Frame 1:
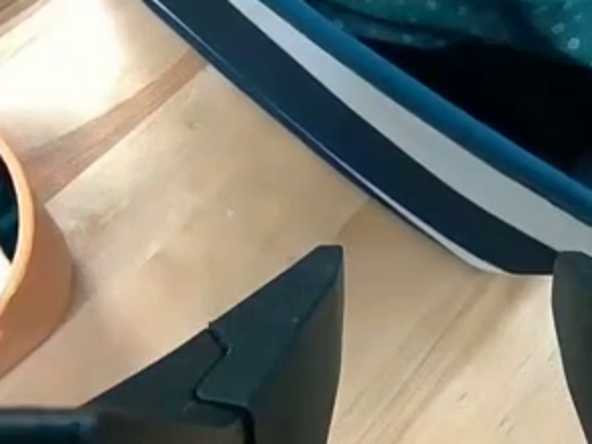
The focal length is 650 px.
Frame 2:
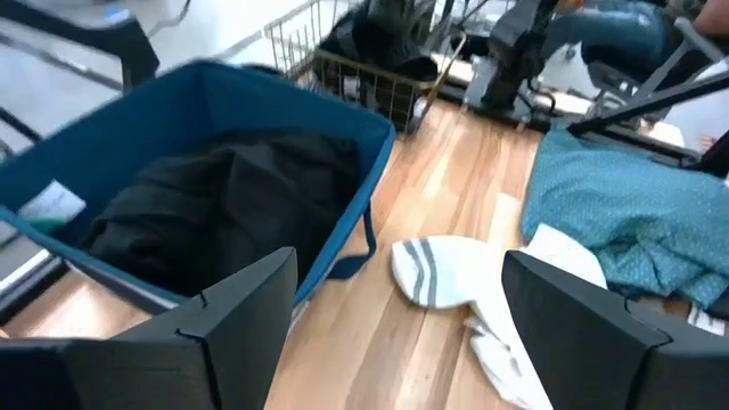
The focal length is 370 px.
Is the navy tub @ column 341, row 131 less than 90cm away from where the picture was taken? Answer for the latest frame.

Yes

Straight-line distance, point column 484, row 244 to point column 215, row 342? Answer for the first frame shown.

14.9cm

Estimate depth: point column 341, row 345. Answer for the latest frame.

37.9cm

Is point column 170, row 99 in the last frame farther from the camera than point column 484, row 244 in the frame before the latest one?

Yes

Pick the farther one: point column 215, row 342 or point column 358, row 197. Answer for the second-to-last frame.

Point column 358, row 197

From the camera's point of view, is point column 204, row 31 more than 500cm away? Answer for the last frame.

No

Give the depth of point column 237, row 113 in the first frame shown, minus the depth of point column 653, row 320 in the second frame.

21.2cm

